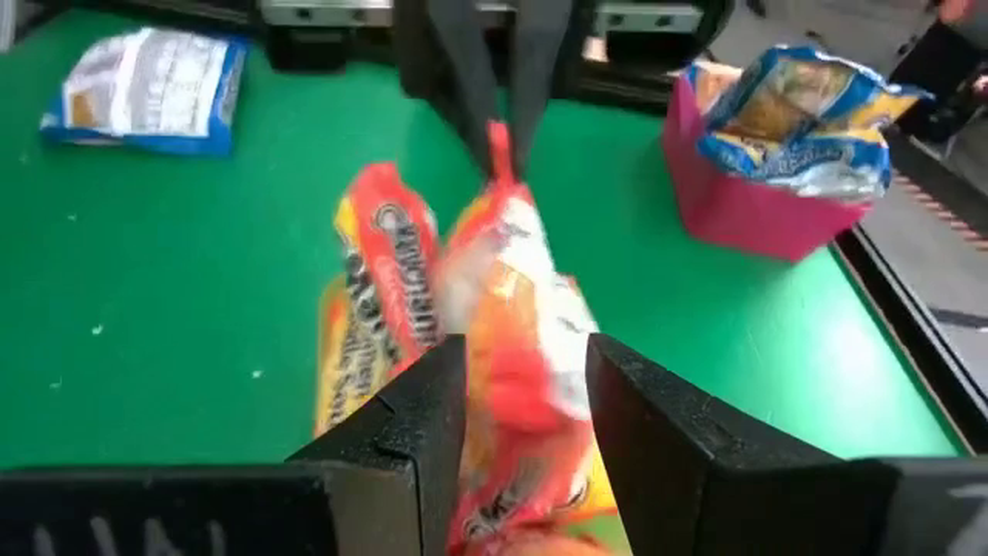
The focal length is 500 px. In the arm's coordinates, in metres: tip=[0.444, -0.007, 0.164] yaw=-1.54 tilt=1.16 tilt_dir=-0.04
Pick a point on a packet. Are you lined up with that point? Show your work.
Packet: pixel (510, 271)
Where the gripper would land if lowered straight down: (539, 359)
Gap right in the picture ≈ -0.007 m
Gap up in the picture ≈ 0.018 m
Picture right, in the arm's axes = (cos(yaw), sin(yaw)) = (cos(-1.54), sin(-1.54)) = (0.031, -1.000)
Picture up, in the arm's axes = (-sin(yaw), cos(yaw)) = (1.000, 0.031)
Move = gap right × picture right + gap up × picture up = -0.007 × (0.031, -1.000) + 0.018 × (1.000, 0.031) = (0.018, 0.008) m
Target = tip + move = (0.444, -0.007) + (0.018, 0.008) = (0.462, 0.001) m
Distance to move = √(0.018² + 0.008²) = 0.01970 m
Lined up (within 0.02 m)? 0.01970 < 0.02, so yes
